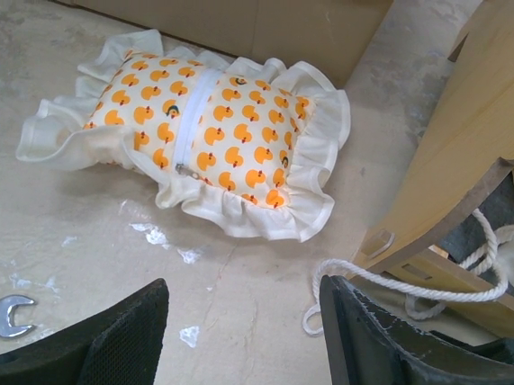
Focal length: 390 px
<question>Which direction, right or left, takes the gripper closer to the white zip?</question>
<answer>Left</answer>
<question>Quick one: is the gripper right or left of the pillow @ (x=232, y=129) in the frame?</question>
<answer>Right</answer>
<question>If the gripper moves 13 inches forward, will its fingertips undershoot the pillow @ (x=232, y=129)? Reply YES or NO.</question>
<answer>NO</answer>
